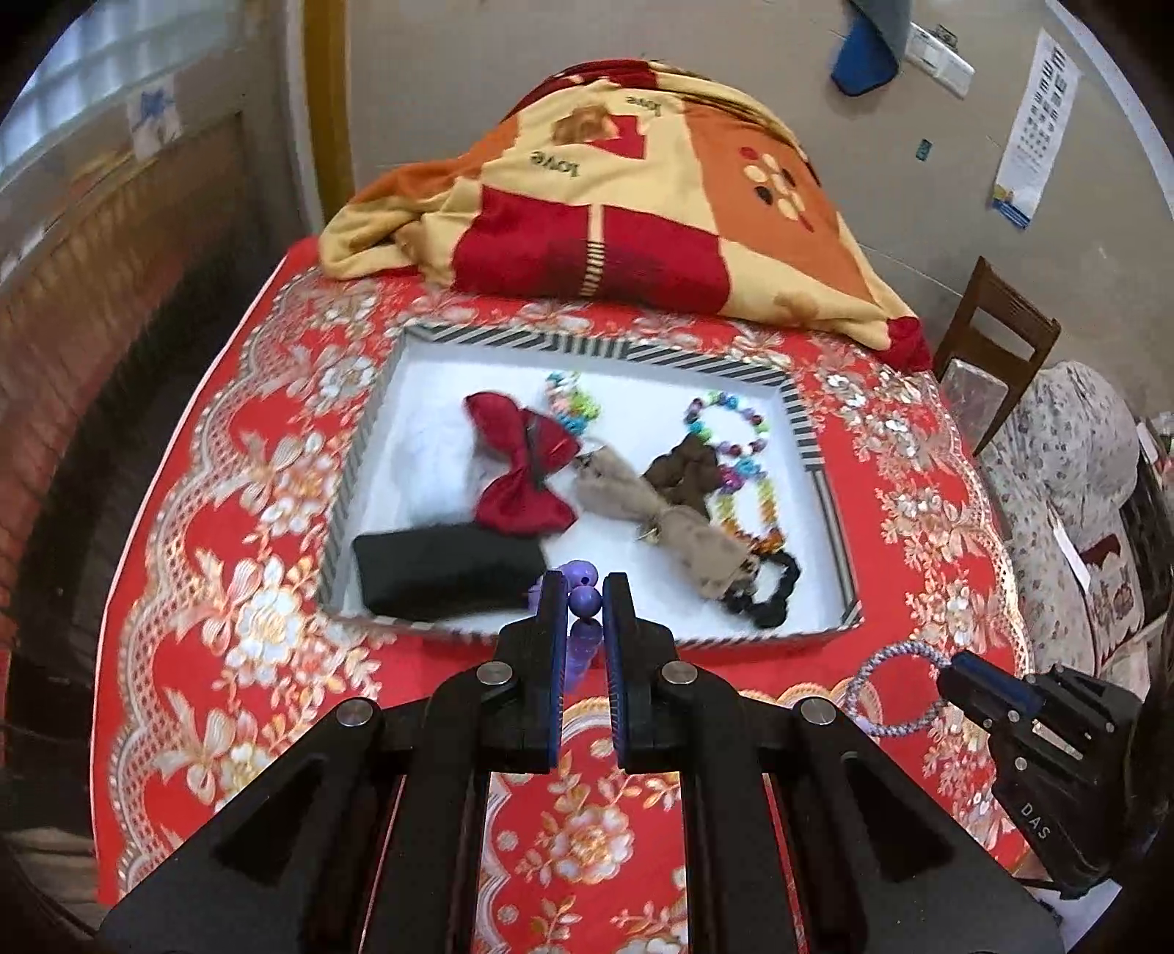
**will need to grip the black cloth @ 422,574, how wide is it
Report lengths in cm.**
~5.0 centimeters

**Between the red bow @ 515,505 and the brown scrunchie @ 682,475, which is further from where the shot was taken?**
the brown scrunchie

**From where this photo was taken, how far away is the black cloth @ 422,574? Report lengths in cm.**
~22.6 centimeters

